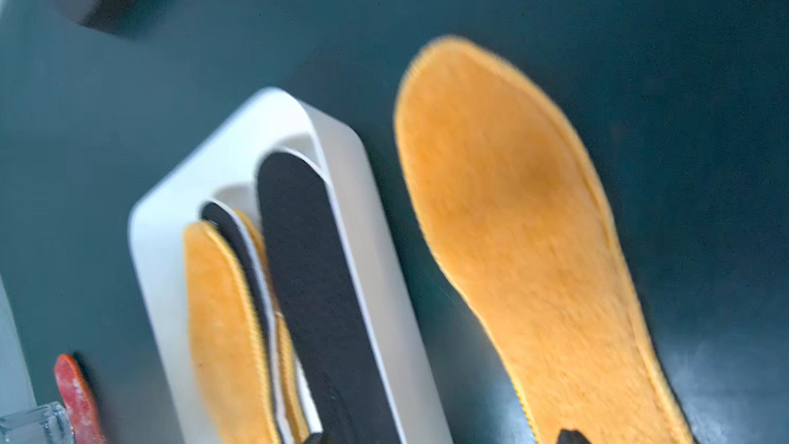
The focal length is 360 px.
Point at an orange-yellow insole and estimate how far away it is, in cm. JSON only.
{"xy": [508, 200], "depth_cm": 14.7}
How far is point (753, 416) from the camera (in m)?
0.121
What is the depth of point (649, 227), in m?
0.129
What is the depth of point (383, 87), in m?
0.173
